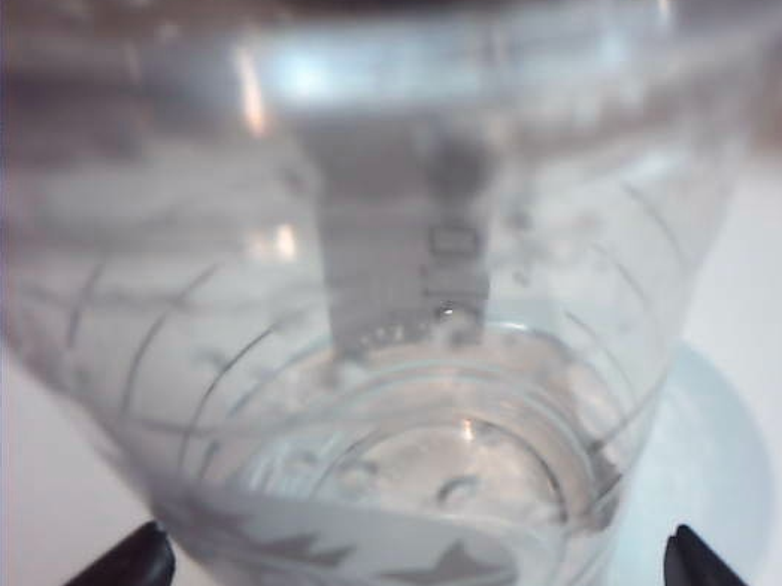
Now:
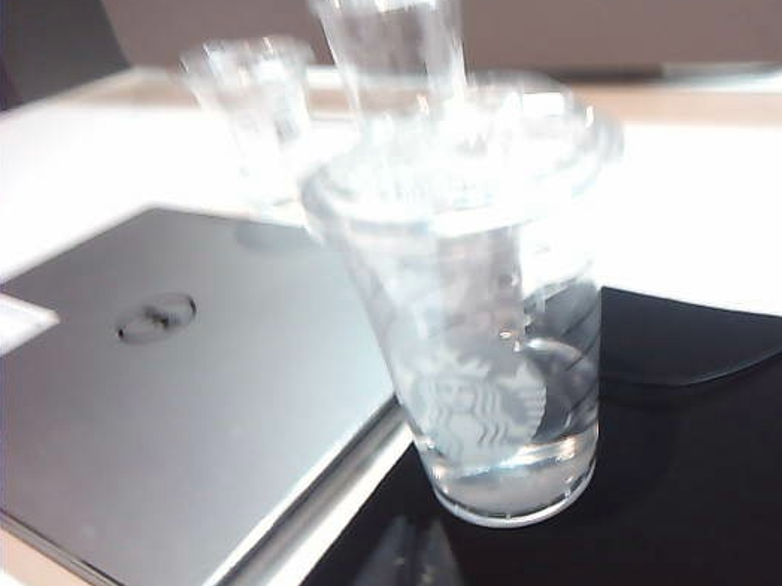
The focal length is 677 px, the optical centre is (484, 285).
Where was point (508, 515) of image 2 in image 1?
out of view
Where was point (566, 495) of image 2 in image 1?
out of view
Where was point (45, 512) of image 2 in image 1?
out of view
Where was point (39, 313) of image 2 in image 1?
out of view
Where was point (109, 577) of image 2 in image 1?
out of view
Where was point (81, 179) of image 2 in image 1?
out of view
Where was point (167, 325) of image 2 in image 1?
out of view
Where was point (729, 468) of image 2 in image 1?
out of view
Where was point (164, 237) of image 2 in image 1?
out of view
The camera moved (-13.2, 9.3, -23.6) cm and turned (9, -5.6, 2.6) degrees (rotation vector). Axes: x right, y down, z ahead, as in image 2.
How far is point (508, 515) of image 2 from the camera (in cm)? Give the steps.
In image 1: out of view, so can't triangulate
Depth by eye ≈ 23.3 cm
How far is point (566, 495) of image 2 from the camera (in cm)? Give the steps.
In image 1: out of view, so can't triangulate
Depth by eye ≈ 23.6 cm
